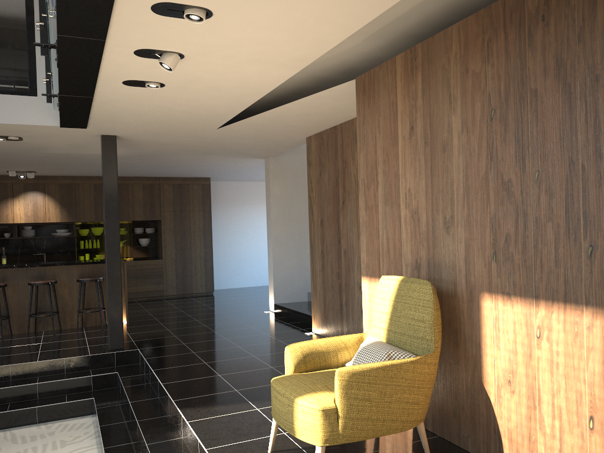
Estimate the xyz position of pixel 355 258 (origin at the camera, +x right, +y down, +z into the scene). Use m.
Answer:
(0.63, 0.28, 6.08)

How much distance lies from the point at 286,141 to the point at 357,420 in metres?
5.17

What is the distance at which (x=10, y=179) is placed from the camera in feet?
34.1

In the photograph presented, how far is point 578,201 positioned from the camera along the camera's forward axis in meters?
2.53

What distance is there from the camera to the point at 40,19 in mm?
3834

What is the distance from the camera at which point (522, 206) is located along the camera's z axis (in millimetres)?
2844

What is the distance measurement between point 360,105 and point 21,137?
14.9 ft

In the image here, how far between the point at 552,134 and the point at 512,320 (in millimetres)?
1033

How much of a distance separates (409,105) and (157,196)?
877 cm

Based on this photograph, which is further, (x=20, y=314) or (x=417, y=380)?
(x=20, y=314)

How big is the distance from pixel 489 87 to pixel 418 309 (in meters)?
1.39

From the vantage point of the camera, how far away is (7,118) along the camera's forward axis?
571cm

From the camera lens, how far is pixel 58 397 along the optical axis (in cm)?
587

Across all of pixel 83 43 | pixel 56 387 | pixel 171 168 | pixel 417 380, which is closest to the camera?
pixel 417 380

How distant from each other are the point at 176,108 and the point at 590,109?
3.91m

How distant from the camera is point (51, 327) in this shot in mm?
8072

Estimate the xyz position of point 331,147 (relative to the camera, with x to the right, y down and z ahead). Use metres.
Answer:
(0.37, -1.08, 6.53)

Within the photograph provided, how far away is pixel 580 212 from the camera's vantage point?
253 centimetres

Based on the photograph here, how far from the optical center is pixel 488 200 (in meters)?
3.07

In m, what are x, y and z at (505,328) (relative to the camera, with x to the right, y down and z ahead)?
(1.16, 0.54, 2.98)

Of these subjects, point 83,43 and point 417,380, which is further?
point 83,43

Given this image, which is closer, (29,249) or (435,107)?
(435,107)

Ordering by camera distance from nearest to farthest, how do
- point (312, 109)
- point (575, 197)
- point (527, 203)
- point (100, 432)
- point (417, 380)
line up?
point (575, 197), point (527, 203), point (417, 380), point (100, 432), point (312, 109)
